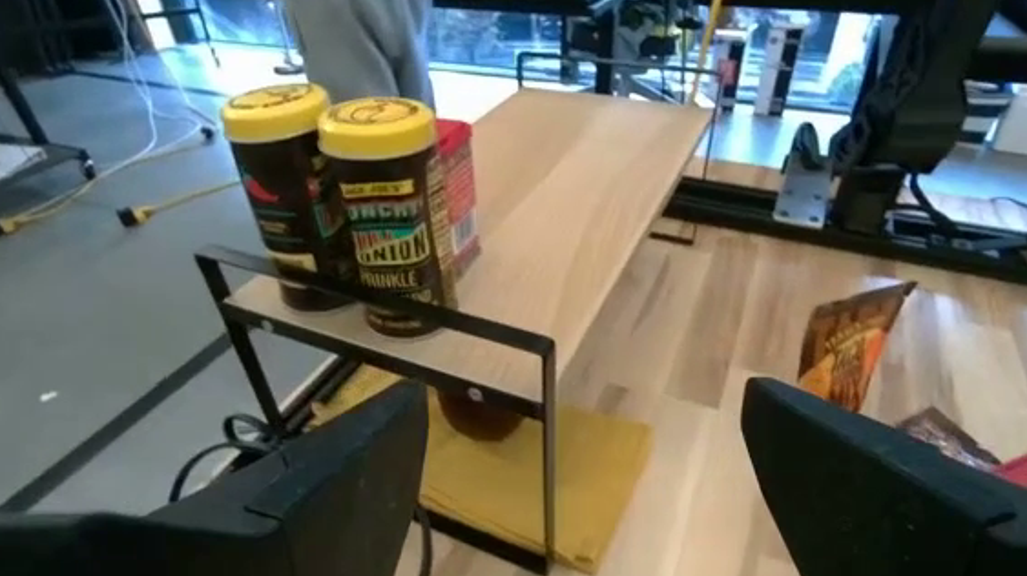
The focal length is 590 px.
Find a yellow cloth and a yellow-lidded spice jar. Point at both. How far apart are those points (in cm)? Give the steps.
Yellow cloth: at (482, 474), depth ≈ 40.1 cm
Yellow-lidded spice jar: at (270, 115), depth ≈ 25.4 cm
Offset in the image plane ≈ 21.2 cm
Depth offset = 40.1 - 25.4 = 14.7 cm
Total distance = √(offset in the image plane² + depth offset²) = √(21.2² + 14.7²) = 25.8 cm
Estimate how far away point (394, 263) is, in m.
0.277
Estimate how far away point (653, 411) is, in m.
0.453
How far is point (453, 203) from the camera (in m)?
0.312
